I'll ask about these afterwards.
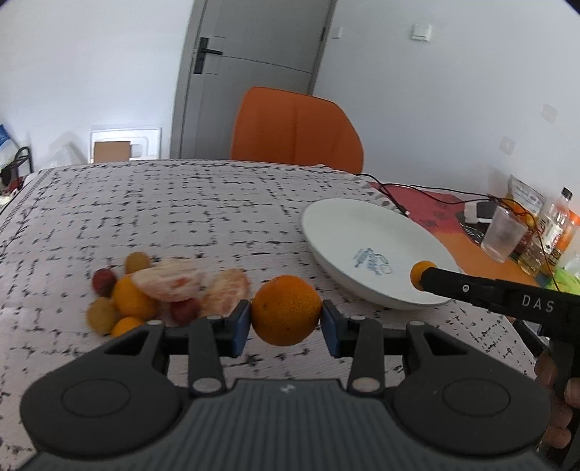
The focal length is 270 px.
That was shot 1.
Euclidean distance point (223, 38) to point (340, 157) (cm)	112.4
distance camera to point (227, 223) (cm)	31.4
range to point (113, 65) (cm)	107.3
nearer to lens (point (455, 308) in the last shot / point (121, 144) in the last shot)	point (455, 308) in the last shot
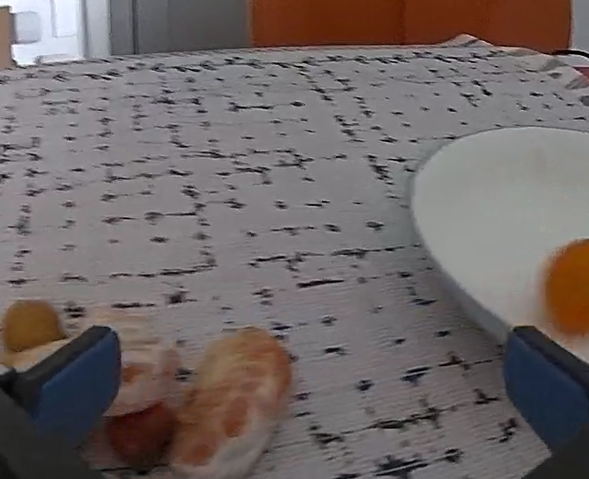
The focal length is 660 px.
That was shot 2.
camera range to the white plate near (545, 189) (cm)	34.9
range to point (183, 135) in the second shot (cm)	40.3
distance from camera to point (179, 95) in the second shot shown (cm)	45.4
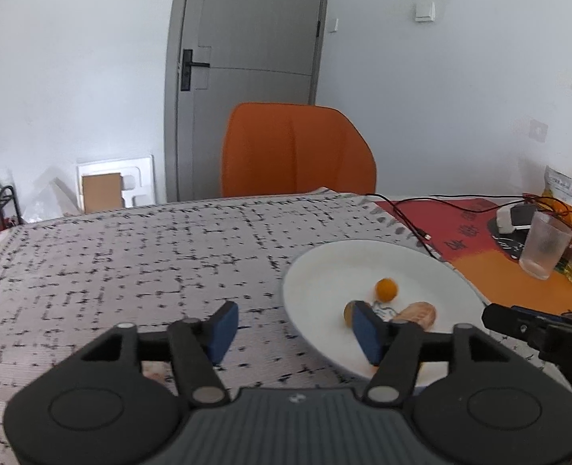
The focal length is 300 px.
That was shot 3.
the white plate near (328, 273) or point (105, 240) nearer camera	white plate near (328, 273)
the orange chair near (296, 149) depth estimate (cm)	82.1
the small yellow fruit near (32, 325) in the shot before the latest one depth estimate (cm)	23.9
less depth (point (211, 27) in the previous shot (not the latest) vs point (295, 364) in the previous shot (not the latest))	point (295, 364) in the previous shot (not the latest)
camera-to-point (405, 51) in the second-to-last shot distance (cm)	56.3
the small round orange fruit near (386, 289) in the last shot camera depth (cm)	29.0
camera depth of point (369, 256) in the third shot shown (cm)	33.7
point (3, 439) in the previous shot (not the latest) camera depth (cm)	7.7
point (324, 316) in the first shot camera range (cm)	12.8
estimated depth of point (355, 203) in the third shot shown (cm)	55.1
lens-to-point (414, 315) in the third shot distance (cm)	25.5
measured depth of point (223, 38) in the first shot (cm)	125.0
